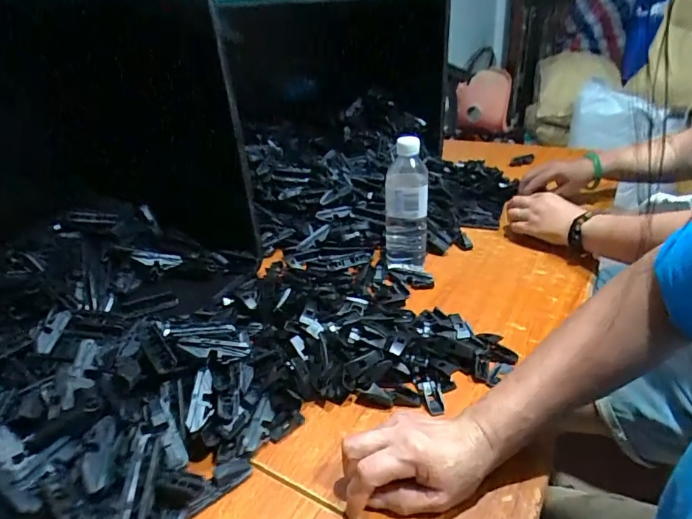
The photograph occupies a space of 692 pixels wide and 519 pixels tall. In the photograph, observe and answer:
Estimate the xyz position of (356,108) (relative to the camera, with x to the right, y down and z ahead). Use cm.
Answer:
(3.0, -46.1, 139.9)

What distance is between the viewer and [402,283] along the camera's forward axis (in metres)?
0.716

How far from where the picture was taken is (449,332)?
0.579 m

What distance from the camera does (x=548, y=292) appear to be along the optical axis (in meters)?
0.701

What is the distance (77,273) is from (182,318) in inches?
8.31

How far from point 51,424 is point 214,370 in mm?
151

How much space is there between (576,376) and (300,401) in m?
0.271

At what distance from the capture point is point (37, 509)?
1.098 feet

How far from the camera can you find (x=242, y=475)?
422 mm

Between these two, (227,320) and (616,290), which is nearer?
(616,290)

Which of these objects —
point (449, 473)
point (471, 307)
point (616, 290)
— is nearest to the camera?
point (449, 473)

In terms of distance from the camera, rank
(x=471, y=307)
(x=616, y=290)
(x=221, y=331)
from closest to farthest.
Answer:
(x=616, y=290)
(x=221, y=331)
(x=471, y=307)

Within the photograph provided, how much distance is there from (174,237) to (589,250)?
67.7 centimetres

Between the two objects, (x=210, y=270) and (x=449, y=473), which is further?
(x=210, y=270)

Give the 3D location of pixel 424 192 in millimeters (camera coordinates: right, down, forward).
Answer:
(115, -100, 689)

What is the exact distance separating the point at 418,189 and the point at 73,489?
54.2cm

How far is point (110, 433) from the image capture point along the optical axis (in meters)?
0.386

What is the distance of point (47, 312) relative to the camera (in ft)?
1.883

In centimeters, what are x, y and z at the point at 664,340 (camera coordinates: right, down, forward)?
(26.5, 6.8, 39.4)

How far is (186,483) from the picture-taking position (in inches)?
14.65

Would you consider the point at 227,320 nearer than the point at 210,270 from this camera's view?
Yes

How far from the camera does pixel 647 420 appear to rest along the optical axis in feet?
2.239

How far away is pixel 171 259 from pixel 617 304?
591mm
